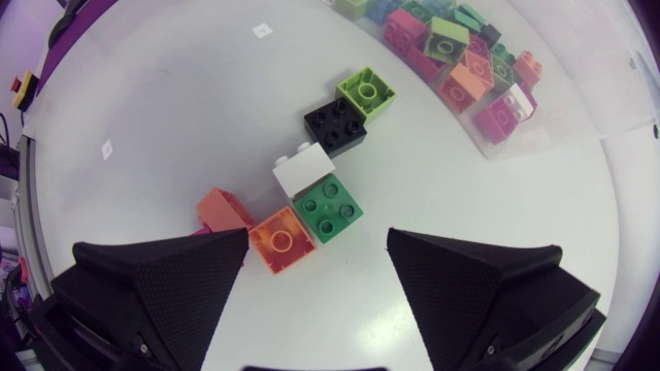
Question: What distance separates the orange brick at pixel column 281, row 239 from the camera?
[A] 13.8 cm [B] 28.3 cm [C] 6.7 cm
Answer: [A] 13.8 cm

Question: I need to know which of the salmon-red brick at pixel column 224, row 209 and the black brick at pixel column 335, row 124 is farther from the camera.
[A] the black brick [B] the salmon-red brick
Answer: [A] the black brick

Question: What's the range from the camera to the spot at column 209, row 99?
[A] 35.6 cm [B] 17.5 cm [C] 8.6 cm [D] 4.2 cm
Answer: [B] 17.5 cm

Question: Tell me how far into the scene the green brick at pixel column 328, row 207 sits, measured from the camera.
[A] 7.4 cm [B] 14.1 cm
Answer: [B] 14.1 cm

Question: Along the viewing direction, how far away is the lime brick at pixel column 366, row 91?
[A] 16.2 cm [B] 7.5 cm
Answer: [A] 16.2 cm

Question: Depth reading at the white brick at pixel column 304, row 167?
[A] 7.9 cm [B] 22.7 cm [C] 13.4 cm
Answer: [C] 13.4 cm

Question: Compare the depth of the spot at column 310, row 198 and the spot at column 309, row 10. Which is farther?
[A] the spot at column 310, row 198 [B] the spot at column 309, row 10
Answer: [B] the spot at column 309, row 10

